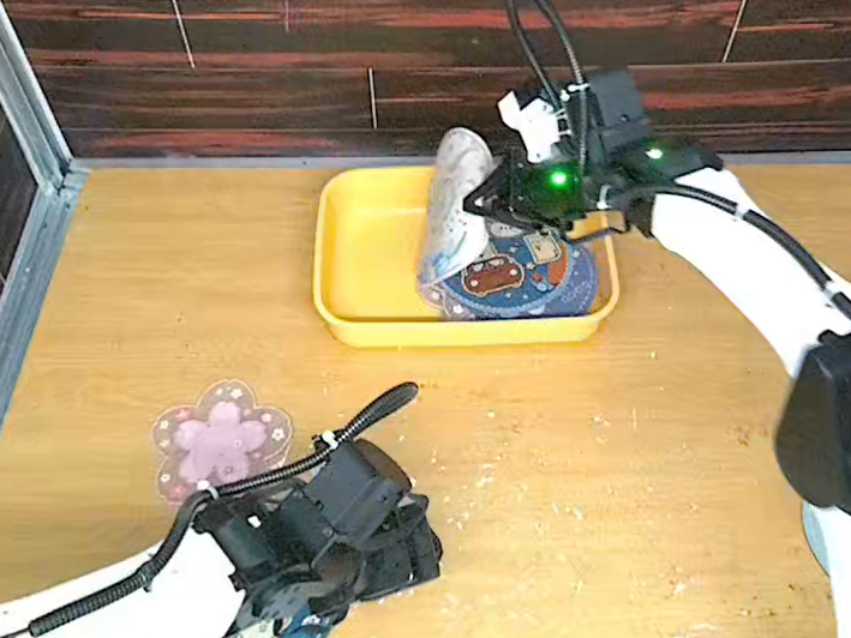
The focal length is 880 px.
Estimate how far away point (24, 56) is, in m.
1.12
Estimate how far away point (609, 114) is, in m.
0.74
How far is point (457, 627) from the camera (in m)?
0.84
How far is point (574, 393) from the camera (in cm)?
100.0
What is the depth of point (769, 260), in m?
0.61
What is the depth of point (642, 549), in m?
0.89
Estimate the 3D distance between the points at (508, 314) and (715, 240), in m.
0.43
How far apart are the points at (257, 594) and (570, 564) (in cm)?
39.9
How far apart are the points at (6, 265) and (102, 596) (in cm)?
77.2
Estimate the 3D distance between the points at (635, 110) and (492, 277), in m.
0.37
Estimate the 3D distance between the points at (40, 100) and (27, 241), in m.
0.19
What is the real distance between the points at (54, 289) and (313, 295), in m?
0.36
